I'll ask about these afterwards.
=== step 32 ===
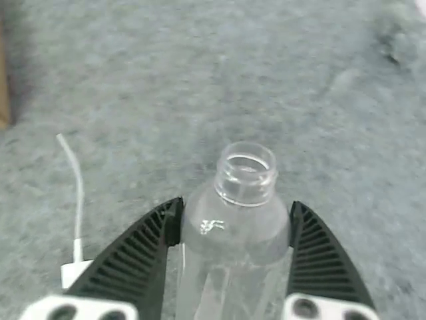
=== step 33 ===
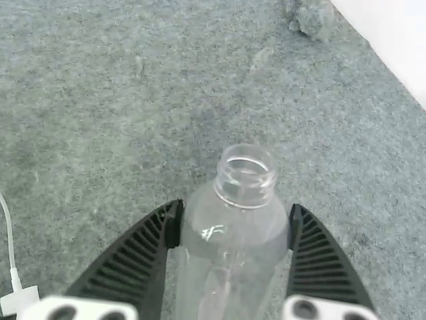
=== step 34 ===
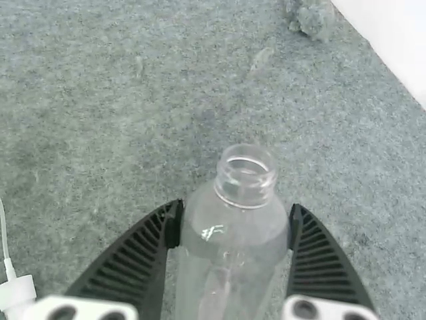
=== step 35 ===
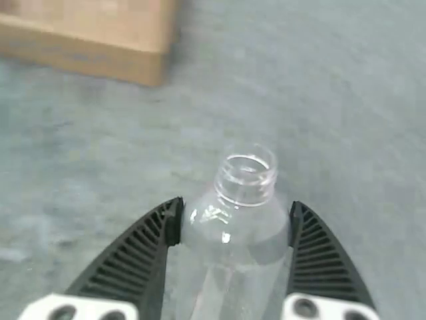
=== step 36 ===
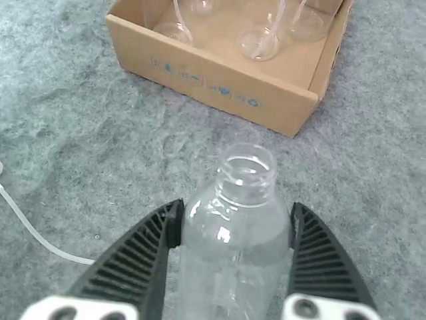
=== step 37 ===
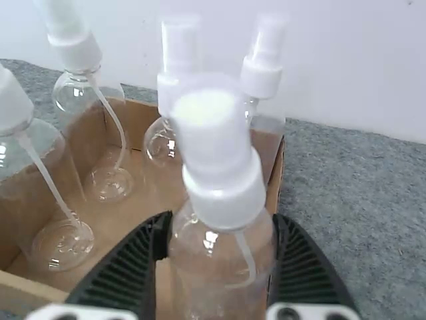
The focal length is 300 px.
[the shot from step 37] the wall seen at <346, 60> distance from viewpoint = 31 cm.
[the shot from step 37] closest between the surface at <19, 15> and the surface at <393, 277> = The surface at <393, 277>.
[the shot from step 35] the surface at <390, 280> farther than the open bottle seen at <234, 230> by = 15 cm.
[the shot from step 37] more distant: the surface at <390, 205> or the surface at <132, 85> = The surface at <132, 85>.
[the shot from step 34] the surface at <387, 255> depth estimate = 30 cm.
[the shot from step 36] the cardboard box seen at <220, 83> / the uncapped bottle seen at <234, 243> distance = 13 cm.
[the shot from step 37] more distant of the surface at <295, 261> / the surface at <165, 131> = The surface at <165, 131>.
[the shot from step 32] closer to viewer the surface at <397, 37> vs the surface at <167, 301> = The surface at <167, 301>.
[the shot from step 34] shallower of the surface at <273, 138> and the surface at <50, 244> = The surface at <50, 244>.
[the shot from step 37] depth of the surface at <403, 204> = 25 cm.
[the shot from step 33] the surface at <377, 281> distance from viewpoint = 29 cm.
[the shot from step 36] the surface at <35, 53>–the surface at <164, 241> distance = 24 cm.
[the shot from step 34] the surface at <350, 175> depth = 33 cm.
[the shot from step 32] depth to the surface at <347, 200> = 30 cm.
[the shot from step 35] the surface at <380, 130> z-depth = 31 cm.
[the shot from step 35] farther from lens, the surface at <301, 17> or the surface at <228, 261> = The surface at <301, 17>.
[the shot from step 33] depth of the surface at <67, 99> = 29 cm.
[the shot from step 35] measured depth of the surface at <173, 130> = 27 cm.
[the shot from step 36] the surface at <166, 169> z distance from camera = 22 cm.
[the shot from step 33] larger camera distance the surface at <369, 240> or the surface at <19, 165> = The surface at <369, 240>.
